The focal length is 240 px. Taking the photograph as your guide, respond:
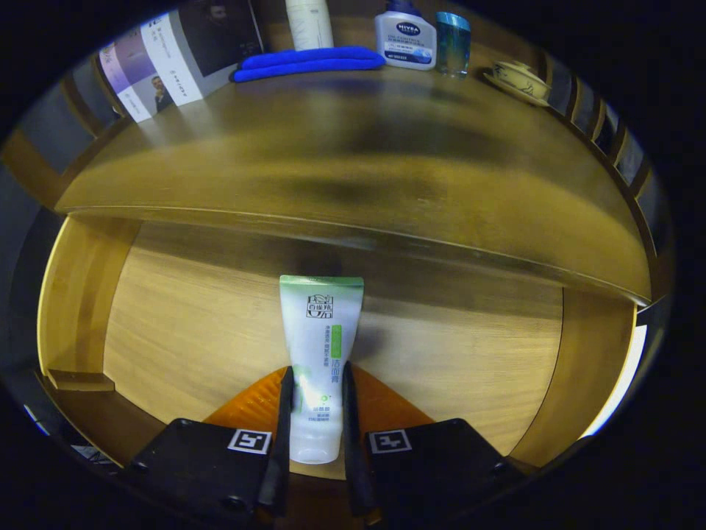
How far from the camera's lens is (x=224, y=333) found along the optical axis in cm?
16.9

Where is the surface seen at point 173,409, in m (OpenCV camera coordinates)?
(-0.160, 0.153, 0.134)

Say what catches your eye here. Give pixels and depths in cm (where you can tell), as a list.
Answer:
- open light wooden drawer [193,324]: 17.0 cm
- darker brown wooden tabletop [347,162]
- smooth white plastic tube [320,346]: 12.3 cm
- white plastic bottle [406,40]
- folded blue cloth [309,62]
- glazed ceramic cup [520,77]

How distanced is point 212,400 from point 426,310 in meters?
0.197

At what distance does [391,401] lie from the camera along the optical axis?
9.4 centimetres

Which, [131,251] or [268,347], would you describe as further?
[131,251]

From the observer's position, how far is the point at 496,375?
0.520 feet

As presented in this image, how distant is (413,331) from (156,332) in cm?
23.3

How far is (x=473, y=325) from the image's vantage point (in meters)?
0.176

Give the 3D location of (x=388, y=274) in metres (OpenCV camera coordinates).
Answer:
(0.029, 0.009, 0.192)

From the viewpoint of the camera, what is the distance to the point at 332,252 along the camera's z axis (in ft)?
0.651

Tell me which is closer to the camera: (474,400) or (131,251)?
(474,400)

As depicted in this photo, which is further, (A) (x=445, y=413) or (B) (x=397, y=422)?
(A) (x=445, y=413)

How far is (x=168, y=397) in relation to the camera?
0.139 meters

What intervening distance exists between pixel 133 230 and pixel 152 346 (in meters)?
0.160

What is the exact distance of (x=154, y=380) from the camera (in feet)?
0.471

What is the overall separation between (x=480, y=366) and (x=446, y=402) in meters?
0.043

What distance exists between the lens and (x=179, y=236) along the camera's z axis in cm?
20.2
